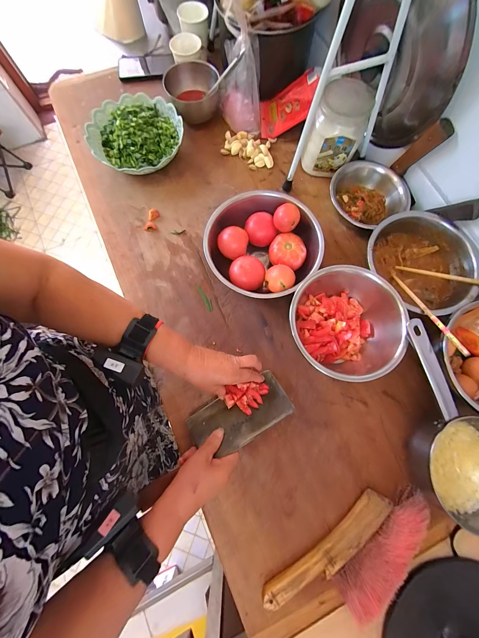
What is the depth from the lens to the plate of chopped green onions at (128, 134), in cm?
54.2
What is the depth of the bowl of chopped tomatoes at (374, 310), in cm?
43.2
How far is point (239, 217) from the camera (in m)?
0.432
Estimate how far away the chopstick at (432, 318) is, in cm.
40.6
